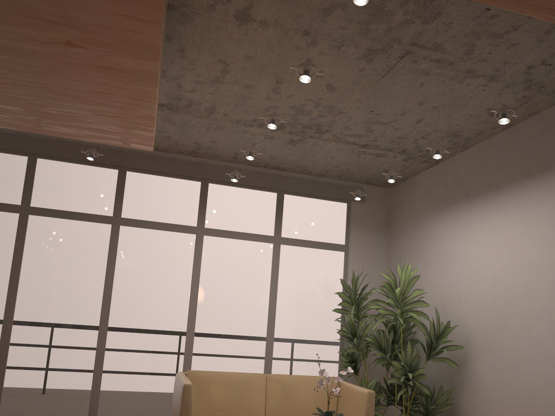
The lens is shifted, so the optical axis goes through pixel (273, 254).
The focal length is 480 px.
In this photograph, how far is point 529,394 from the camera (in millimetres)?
4077

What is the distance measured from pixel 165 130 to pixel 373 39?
108 inches

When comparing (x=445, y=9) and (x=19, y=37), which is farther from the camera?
(x=445, y=9)

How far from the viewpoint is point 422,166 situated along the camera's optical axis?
19.3 feet

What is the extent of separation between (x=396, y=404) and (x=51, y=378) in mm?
3859

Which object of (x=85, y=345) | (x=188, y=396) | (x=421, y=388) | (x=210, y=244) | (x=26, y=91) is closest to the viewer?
(x=26, y=91)

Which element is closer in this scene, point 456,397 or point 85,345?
point 456,397

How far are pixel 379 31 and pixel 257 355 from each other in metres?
4.08

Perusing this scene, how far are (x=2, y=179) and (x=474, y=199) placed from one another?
529 cm

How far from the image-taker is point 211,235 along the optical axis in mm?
6104

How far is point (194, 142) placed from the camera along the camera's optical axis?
5.67 m

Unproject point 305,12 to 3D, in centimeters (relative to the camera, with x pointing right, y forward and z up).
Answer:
(21, 317, 160)

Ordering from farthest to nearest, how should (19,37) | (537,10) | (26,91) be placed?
(26,91) → (19,37) → (537,10)

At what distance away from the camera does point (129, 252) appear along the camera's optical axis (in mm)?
5817

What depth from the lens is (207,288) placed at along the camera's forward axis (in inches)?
237

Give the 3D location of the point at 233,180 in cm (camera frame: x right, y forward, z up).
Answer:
(-46, 545, 85)

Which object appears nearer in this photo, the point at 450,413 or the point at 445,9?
the point at 445,9

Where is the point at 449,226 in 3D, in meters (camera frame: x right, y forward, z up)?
(1.99, 5.42, 0.32)

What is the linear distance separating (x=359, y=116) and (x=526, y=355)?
2.64 meters

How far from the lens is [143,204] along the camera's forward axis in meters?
5.93

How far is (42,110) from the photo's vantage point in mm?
3132

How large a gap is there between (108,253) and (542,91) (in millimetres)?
4766

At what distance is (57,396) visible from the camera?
542 centimetres
